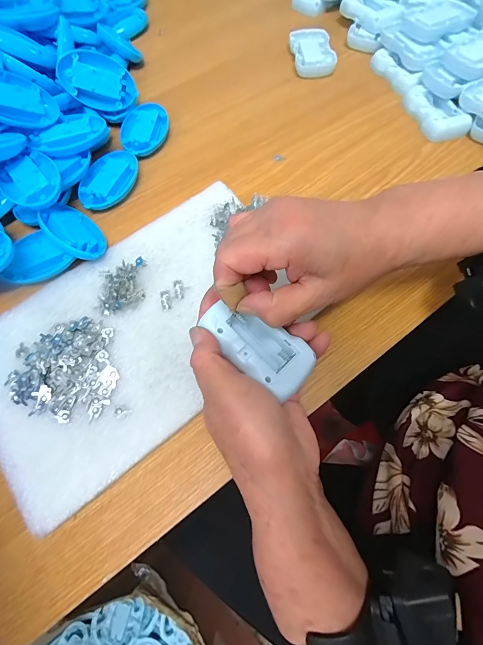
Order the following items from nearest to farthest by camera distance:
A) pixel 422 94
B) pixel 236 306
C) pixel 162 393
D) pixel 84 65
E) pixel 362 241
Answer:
pixel 362 241
pixel 236 306
pixel 162 393
pixel 84 65
pixel 422 94

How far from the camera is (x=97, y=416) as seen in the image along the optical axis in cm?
26.7

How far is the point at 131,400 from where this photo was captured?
0.273 m

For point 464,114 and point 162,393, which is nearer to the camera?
point 162,393

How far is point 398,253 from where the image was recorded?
0.715 ft

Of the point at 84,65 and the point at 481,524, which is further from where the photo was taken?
the point at 84,65

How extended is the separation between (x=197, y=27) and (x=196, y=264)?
1.658ft

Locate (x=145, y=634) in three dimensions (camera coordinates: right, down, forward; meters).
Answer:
(-0.190, 0.619, 0.661)

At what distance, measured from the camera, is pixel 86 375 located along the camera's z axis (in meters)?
0.280

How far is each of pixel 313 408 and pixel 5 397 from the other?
0.255 metres

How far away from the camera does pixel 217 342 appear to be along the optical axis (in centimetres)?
22.9

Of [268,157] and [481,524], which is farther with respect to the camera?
[268,157]

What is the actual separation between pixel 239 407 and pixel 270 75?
1.605ft

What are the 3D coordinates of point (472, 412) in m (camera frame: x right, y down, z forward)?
(0.196, 0.076, 0.282)

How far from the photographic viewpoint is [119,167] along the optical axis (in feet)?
1.220

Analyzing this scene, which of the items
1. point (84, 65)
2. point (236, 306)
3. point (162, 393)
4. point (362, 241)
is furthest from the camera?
point (84, 65)

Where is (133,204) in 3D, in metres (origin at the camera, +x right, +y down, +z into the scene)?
(-0.121, -0.133, 0.374)

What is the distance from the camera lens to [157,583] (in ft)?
1.663

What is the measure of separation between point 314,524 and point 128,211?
34.3cm

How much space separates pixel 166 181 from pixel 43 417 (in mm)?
281

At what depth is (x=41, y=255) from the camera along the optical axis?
1.054 ft

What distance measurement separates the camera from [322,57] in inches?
18.25

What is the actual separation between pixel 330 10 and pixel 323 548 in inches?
29.14
